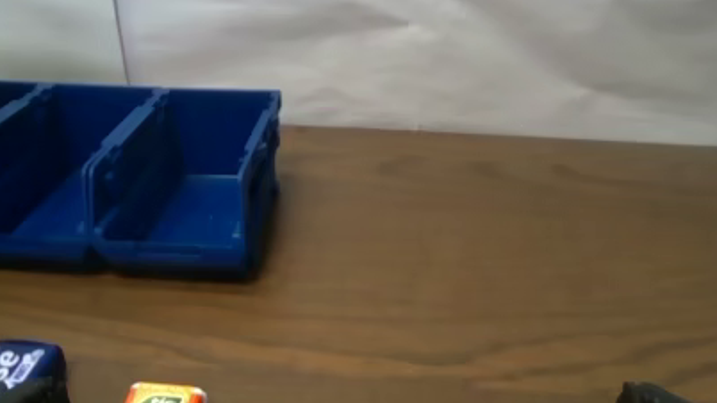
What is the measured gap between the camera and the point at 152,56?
0.584 m

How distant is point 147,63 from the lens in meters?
0.587

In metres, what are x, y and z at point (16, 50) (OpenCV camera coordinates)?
(-0.352, -0.155, 0.593)

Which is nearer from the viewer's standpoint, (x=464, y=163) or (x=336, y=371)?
(x=336, y=371)

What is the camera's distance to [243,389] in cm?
31.1

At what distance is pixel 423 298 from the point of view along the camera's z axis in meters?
0.381

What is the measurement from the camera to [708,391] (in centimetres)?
32.1

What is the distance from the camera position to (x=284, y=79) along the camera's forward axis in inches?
23.10

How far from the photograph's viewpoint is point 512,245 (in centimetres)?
43.8

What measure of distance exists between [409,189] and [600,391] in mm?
237

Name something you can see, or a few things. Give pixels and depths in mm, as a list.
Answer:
- white backdrop (530,4): 538 mm

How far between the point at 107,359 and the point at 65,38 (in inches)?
15.39

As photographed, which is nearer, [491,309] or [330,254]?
[491,309]

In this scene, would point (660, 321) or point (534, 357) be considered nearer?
point (534, 357)

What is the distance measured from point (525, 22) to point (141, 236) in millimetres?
388

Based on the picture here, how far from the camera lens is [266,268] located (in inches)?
15.93

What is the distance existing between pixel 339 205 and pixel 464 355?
0.599ft

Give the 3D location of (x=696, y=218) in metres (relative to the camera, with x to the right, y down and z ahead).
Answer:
(0.277, 0.014, 0.481)
